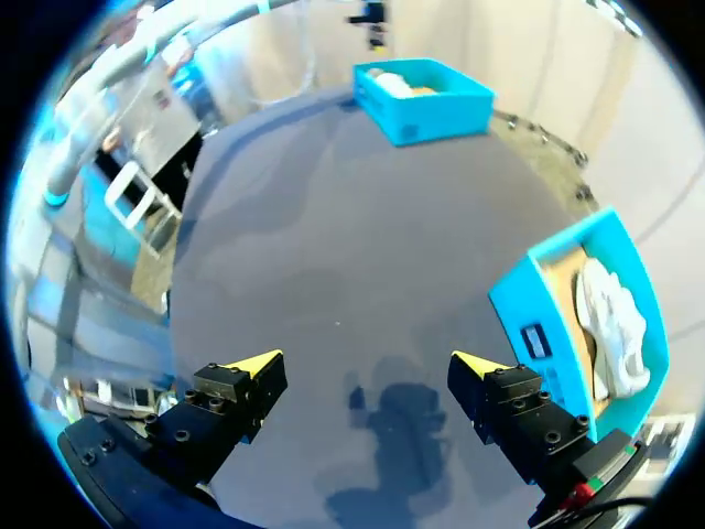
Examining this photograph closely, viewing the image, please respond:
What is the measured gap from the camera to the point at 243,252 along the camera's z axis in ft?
1.422

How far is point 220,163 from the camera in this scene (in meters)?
0.600

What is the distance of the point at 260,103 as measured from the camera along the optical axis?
60.84 inches

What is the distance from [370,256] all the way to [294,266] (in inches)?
5.47

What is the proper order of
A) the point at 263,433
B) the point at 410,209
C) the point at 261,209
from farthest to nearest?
the point at 261,209
the point at 410,209
the point at 263,433

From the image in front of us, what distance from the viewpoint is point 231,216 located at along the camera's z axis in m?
0.483

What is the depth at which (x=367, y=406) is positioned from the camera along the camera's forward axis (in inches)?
11.87

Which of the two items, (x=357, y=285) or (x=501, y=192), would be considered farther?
(x=501, y=192)

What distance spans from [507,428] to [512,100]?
9.101 feet

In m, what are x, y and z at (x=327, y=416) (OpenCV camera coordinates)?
(-0.061, 0.219, 0.299)

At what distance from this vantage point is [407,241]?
40.5 cm

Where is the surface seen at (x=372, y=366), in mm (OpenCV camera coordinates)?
(7, 142, 325)

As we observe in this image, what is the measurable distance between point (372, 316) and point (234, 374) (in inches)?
11.43

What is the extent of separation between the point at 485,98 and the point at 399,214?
0.410 metres

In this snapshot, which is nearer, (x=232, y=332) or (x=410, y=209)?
(x=232, y=332)

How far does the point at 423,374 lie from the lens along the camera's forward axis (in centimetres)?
31.3

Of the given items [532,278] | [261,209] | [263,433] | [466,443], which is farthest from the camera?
[261,209]

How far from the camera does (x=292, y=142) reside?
22.82 inches

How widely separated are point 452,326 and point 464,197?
0.267 metres

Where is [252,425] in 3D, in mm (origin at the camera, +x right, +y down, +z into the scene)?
(-47, 63, 71)

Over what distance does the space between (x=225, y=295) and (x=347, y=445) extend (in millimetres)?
353

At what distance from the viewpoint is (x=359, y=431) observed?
0.936 ft

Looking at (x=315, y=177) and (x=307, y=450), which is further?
(x=315, y=177)
